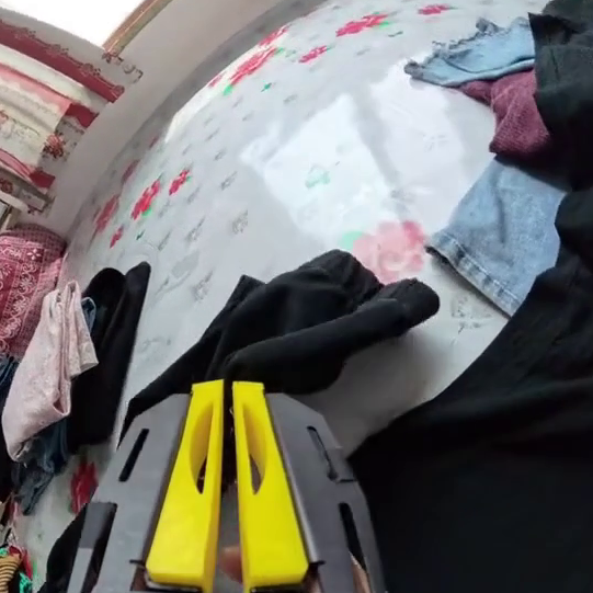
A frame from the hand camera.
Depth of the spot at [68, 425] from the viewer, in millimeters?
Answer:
Close to 408 mm.
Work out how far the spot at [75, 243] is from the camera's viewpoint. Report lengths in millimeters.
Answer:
Roughly 1363 mm.
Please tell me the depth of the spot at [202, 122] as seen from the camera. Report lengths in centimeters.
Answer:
92.6 cm.
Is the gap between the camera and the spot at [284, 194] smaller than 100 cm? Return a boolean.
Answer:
true
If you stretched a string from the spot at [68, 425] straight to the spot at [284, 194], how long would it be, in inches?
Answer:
About 21.5 in apart.
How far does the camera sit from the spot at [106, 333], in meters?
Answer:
About 0.523 m from the camera.
